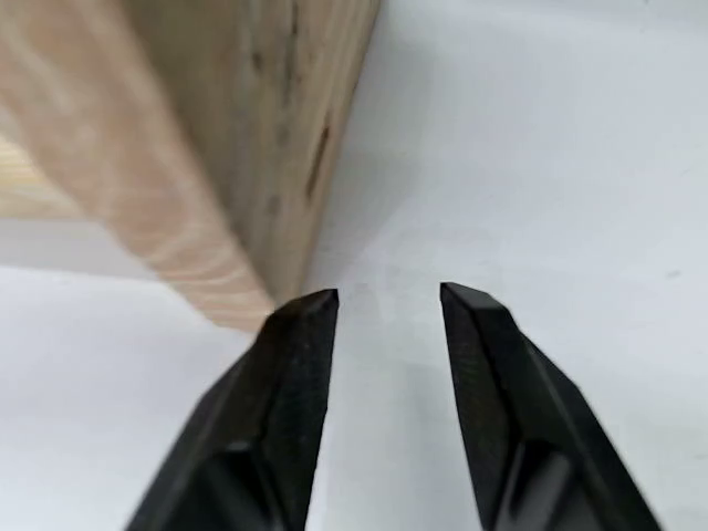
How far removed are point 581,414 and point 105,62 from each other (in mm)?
92

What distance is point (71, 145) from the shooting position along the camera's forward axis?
6.1 centimetres

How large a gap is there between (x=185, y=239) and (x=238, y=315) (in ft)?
0.14

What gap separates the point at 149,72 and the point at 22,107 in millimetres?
28

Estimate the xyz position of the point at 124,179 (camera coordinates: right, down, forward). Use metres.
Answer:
(-0.050, -0.021, 0.067)

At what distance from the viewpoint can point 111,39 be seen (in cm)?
4.3

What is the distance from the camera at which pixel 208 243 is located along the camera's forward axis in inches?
2.93

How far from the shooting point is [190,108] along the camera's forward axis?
0.06 metres

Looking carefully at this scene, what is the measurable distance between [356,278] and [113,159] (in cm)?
8.6

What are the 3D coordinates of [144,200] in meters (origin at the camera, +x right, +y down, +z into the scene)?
(-0.048, -0.017, 0.070)

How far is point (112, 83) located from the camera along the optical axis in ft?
0.16

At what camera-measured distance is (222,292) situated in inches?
3.74

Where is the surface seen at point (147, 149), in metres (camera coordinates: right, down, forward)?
(-0.041, -0.024, 0.060)

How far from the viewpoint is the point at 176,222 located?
0.07 m

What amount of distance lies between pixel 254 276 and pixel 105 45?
0.166ft

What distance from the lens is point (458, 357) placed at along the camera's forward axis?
3.07 inches

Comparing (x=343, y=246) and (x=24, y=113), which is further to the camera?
(x=343, y=246)

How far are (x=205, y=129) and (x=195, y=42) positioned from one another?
1.3cm

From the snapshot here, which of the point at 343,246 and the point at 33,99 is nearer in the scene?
the point at 33,99

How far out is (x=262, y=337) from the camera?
0.218 feet
